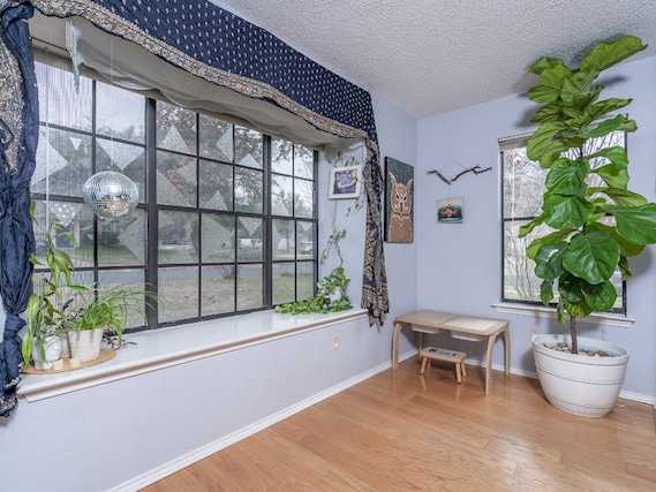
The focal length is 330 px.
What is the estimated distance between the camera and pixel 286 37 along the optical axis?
7.41 feet

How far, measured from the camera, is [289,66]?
2230mm

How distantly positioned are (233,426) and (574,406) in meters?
2.28

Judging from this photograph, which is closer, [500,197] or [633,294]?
[633,294]

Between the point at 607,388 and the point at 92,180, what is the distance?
324 centimetres

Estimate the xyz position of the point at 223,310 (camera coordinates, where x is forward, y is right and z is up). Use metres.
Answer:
(2.46, -0.77, -0.47)

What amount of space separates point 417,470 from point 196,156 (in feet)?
7.59

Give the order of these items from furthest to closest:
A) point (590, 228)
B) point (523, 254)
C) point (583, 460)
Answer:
1. point (523, 254)
2. point (590, 228)
3. point (583, 460)

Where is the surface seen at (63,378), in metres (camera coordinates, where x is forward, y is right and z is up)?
(1.38, -1.08, -0.54)

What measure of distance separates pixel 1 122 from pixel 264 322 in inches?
66.9

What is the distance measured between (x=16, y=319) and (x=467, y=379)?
10.1 ft

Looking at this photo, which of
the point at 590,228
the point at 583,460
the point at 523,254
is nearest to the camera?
the point at 583,460

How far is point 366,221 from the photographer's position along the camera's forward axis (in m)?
2.97

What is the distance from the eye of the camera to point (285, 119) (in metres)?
2.42

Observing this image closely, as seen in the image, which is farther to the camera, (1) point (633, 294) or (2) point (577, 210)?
(1) point (633, 294)

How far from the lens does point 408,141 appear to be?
354 centimetres

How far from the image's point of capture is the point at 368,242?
2908 mm

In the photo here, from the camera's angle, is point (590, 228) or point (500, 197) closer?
point (590, 228)

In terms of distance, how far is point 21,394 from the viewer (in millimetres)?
1289

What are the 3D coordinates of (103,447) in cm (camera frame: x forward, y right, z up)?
(149, -100, -89)

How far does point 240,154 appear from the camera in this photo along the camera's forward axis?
2550mm

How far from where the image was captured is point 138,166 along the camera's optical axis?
2.03 metres

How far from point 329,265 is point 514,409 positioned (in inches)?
72.4
